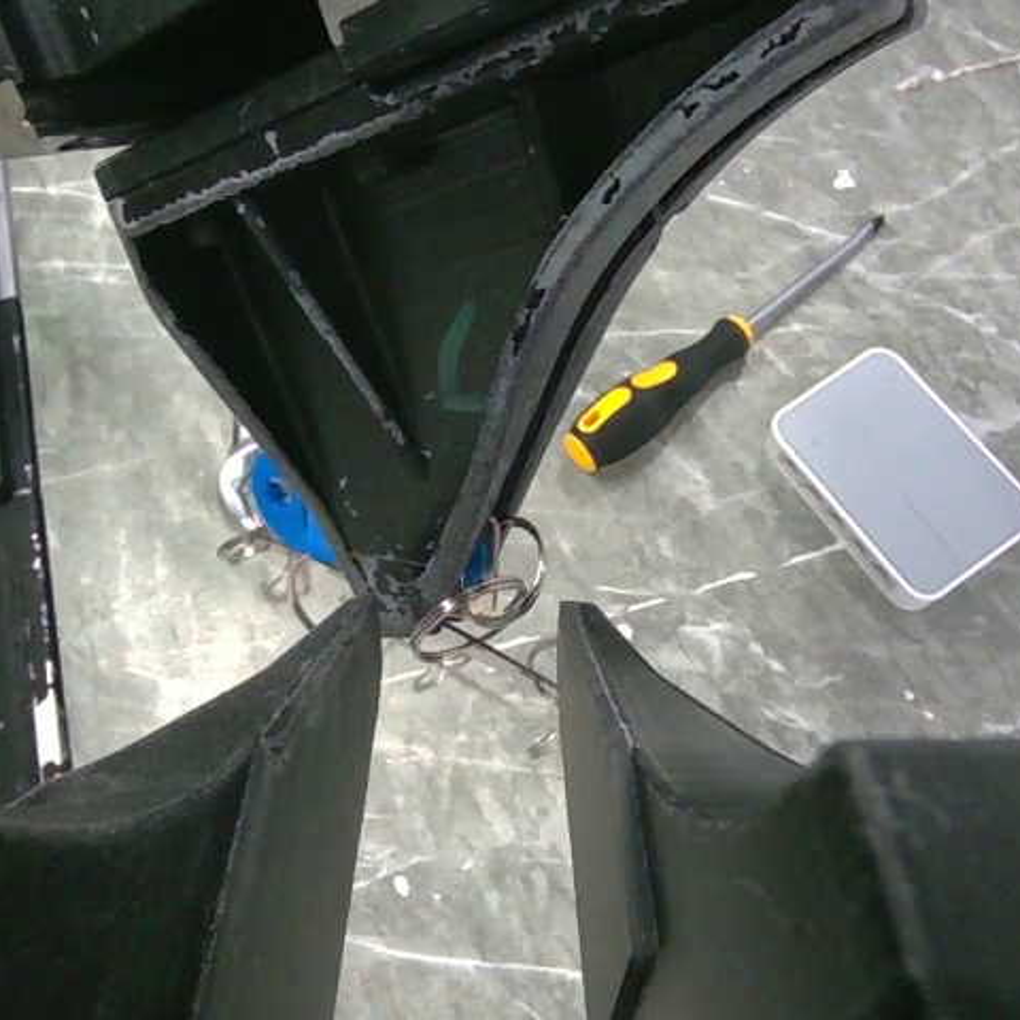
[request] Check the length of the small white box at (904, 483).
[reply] 104 millimetres
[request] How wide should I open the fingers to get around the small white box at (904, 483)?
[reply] 73 millimetres
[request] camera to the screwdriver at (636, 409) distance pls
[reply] 411 millimetres
